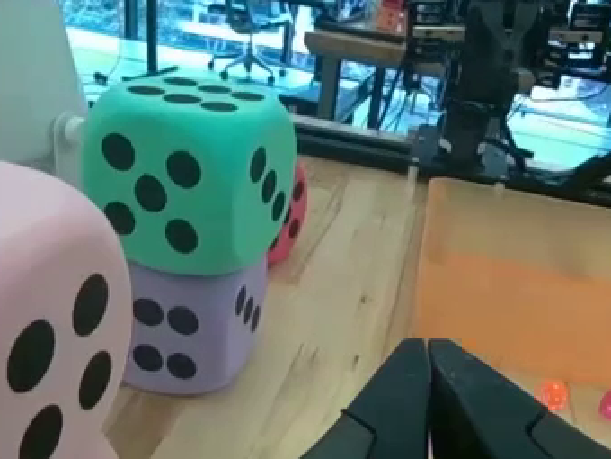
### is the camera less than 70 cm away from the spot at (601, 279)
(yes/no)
yes

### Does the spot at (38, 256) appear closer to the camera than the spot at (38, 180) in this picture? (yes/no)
yes

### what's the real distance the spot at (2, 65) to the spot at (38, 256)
Best guess: 23.6 cm.

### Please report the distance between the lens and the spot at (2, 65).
The spot at (2, 65) sits about 34.0 cm away.

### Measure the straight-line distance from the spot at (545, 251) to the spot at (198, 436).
Close to 35.7 cm.

